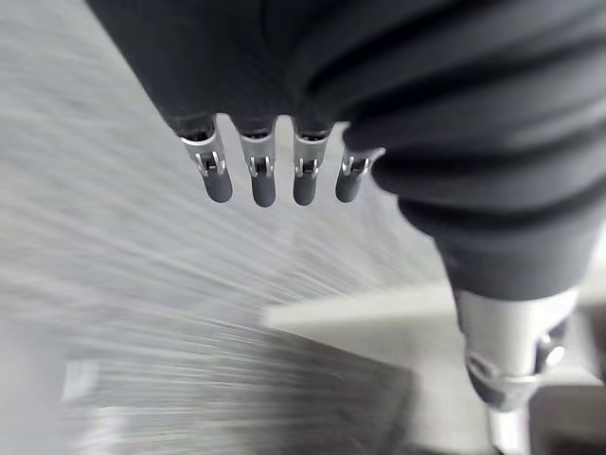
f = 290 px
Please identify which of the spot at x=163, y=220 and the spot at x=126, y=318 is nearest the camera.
spot at x=126, y=318
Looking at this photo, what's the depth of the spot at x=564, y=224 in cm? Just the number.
6.6
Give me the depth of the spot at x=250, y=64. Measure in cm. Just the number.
7.0
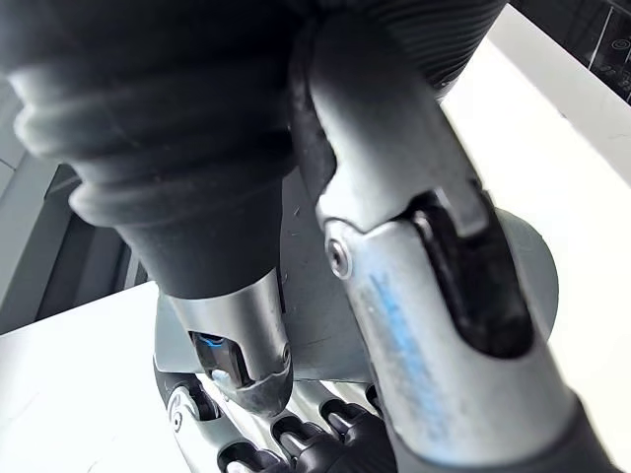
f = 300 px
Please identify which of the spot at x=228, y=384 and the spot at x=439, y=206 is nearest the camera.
spot at x=439, y=206
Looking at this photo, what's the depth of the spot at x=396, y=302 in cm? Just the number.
4.6
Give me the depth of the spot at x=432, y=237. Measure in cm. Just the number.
4.2
